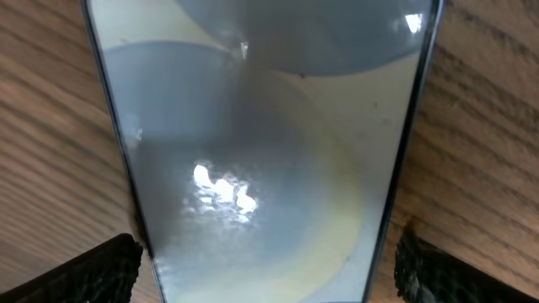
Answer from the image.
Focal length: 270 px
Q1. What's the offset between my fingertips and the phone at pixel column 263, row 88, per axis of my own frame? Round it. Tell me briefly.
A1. You'd move 0 inches left, 2 inches up and 0 inches forward.

